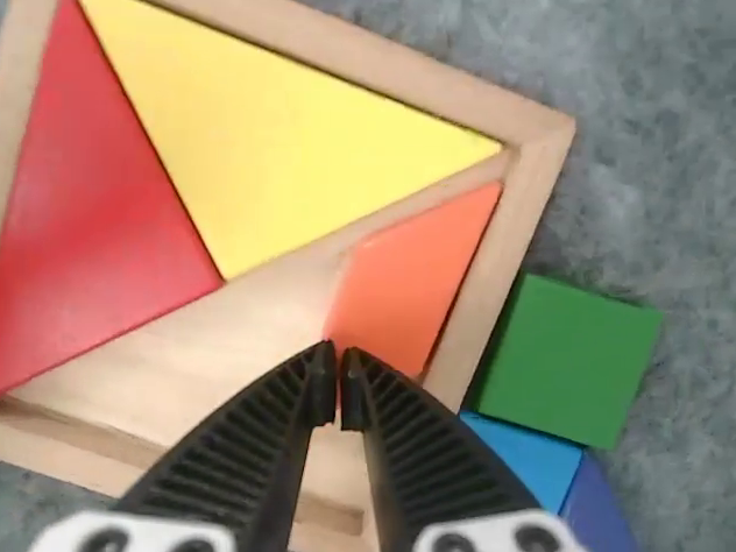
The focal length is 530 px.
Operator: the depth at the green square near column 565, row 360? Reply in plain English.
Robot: Seen from the camera, the green square near column 565, row 360 lies at a depth of 12.8 centimetres.
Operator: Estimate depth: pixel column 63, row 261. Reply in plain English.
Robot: The camera is separated from pixel column 63, row 261 by 12.0 centimetres.
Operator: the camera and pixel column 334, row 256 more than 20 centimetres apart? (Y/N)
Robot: N
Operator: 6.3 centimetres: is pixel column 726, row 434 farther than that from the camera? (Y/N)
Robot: Y
